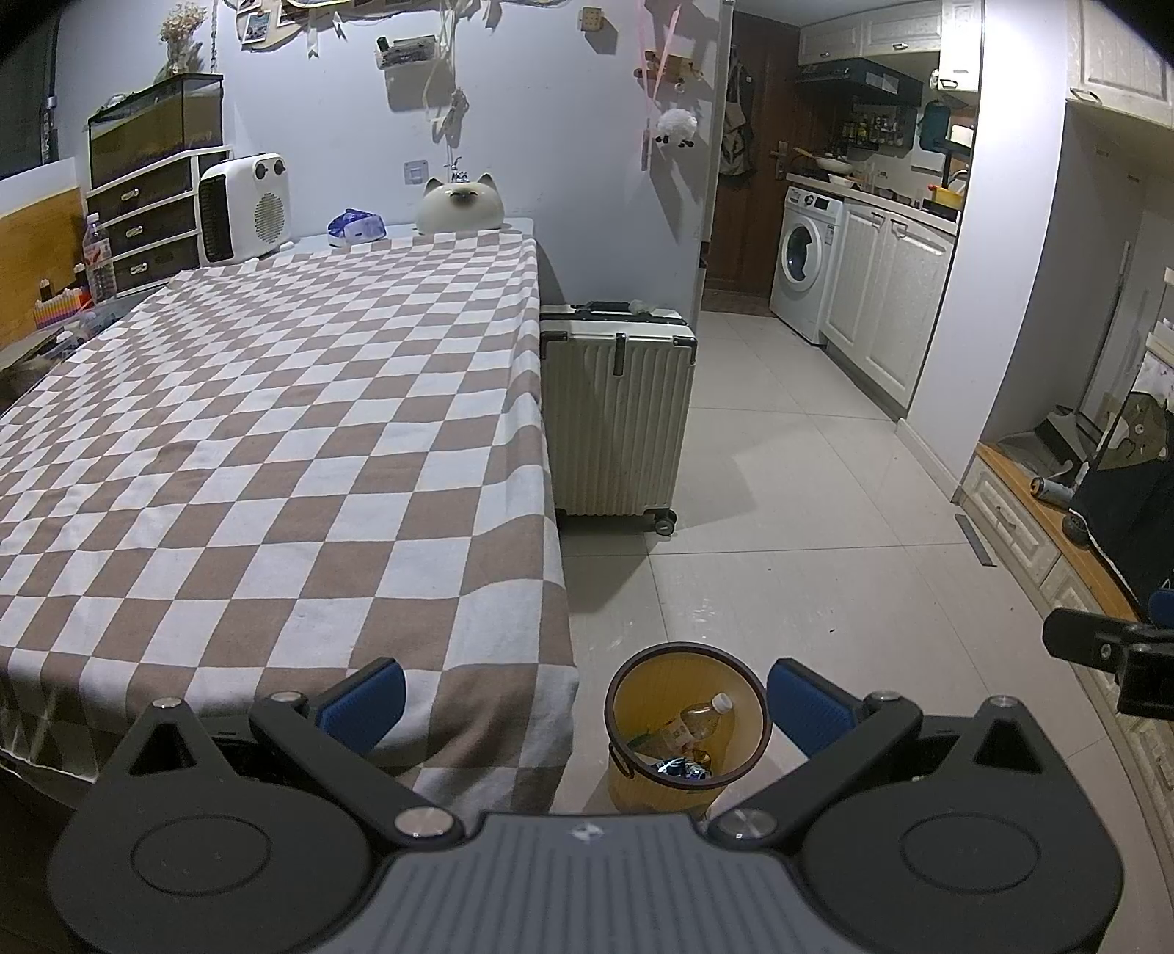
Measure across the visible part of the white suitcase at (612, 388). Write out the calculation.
Real span ≈ 51.1 cm
Edges: (600, 515), (621, 306)
Span in the image = √((621 - 600)² + (515 - 306)²) = 210 px
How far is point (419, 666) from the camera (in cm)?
20.0
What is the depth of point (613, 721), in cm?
72.5
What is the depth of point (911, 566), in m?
1.36
